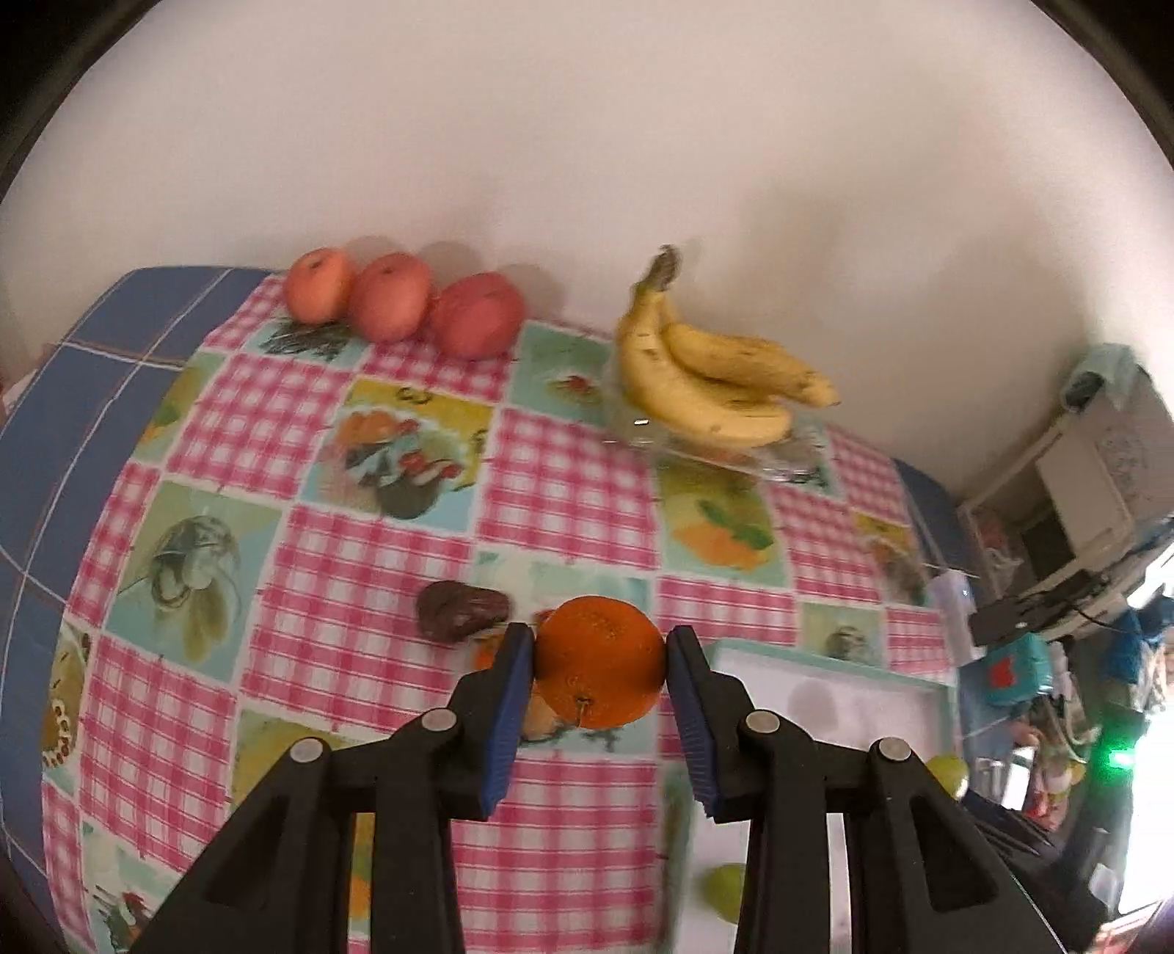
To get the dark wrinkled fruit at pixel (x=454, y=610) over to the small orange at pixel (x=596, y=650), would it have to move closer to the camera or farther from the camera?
closer
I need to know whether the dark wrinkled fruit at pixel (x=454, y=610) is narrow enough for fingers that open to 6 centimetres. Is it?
yes
